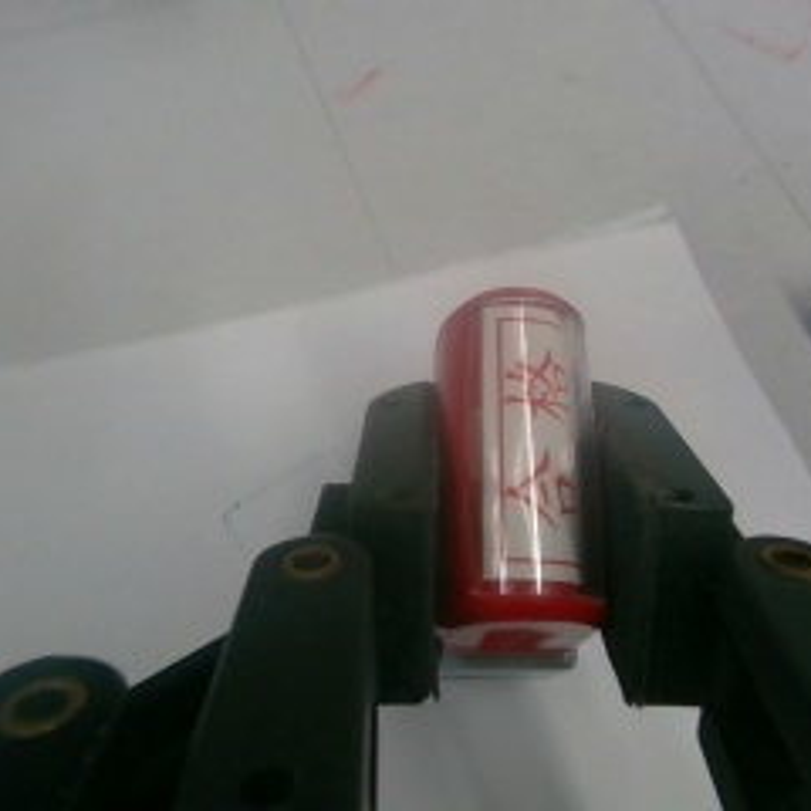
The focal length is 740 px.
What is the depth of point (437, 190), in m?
0.161
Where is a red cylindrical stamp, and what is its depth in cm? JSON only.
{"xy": [518, 609], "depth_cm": 8.1}
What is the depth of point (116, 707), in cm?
5.7
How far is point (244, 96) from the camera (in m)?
0.169
